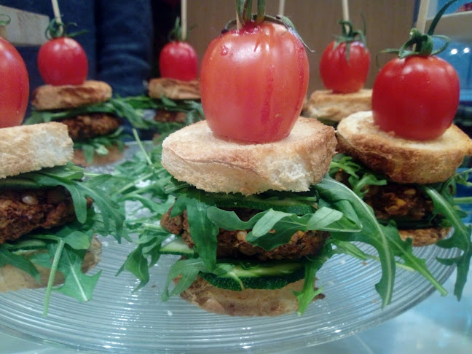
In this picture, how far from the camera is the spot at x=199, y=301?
It's roughly 17.6 centimeters from the lens.

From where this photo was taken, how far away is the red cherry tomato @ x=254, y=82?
The camera is 16.1 centimeters from the red cherry tomato @ x=254, y=82.

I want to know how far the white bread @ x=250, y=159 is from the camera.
Roughly 15.8 centimeters.

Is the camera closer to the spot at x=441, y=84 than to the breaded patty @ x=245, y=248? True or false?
False

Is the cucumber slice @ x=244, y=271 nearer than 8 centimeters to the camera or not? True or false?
False

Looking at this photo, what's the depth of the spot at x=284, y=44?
It's roughly 16.4 centimeters from the lens.

